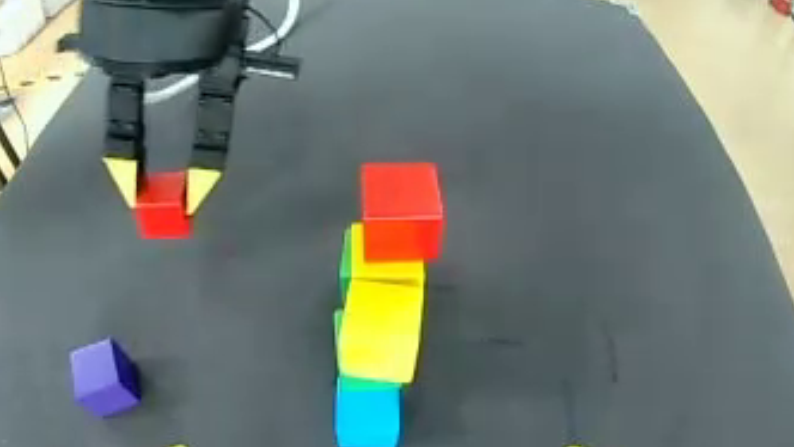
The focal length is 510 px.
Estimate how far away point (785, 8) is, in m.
2.96
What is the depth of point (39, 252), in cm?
31.9
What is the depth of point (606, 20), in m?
0.55
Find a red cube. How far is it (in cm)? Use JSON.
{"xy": [405, 211], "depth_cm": 19.0}
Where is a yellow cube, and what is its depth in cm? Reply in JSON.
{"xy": [383, 314], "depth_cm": 19.7}
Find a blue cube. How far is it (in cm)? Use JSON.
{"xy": [367, 409], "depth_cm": 23.4}
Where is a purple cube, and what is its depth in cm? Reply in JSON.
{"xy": [106, 386], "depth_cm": 23.2}
